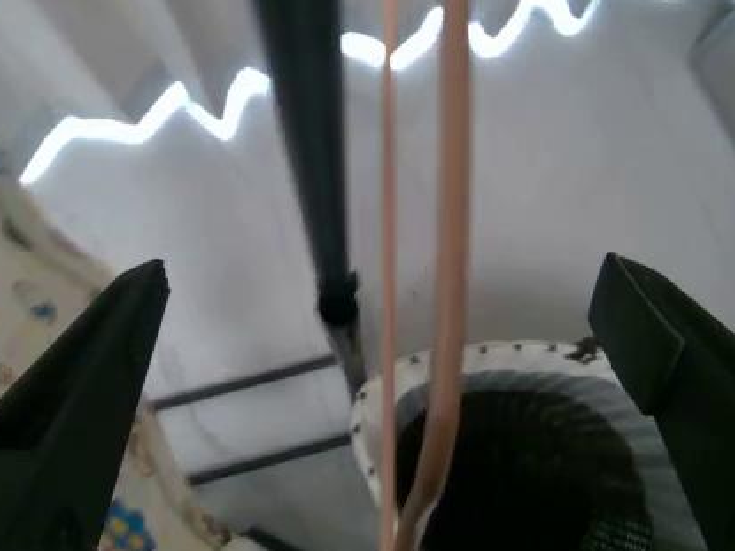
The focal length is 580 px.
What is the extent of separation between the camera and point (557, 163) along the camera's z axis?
3.856 feet

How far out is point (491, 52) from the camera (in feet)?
3.951

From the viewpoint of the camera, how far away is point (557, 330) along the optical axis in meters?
1.121

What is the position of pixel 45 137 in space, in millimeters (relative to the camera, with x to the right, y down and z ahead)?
(-663, -285, 1142)

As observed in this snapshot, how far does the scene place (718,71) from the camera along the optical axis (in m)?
1.210

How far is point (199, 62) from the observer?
105.4 centimetres

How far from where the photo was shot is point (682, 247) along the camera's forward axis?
1153 millimetres

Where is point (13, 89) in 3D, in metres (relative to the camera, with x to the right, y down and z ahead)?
(-0.644, -0.339, 1.006)

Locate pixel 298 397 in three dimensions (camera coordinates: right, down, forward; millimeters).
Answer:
(-129, 226, 1060)

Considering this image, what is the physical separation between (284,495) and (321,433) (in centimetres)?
12.8

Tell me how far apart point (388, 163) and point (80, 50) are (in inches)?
23.35

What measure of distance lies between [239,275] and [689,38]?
3.456 ft

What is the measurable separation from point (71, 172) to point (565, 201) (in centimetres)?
100.2

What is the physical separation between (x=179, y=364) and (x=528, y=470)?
65.5 centimetres

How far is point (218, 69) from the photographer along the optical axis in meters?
1.104

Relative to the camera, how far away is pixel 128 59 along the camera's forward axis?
1.020m

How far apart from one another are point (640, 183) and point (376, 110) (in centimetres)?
55.0

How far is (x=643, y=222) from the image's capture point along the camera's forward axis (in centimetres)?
116.0
